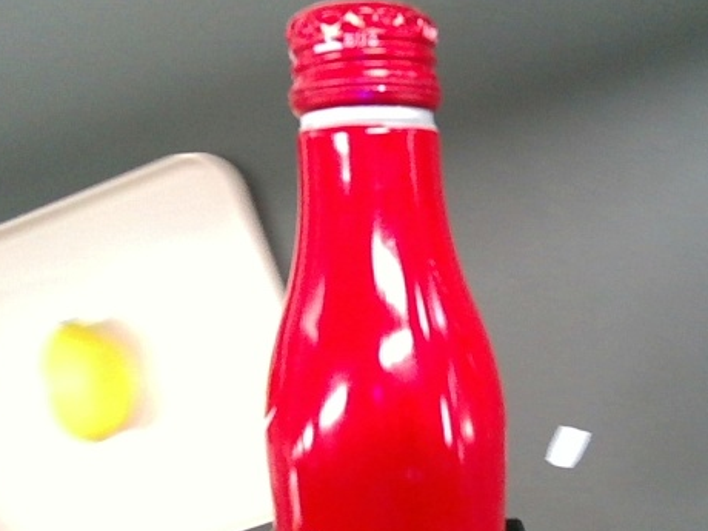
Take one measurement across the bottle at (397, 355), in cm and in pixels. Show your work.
Physical size: about 4.1 cm
Edge pixels: (273, 358), (491, 354)
Size in pixels = sqrt((491 - 273)^2 + (358 - 354)^2) = 218 px
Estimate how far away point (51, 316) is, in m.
0.433
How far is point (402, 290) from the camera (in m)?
0.102
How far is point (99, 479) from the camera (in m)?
0.441
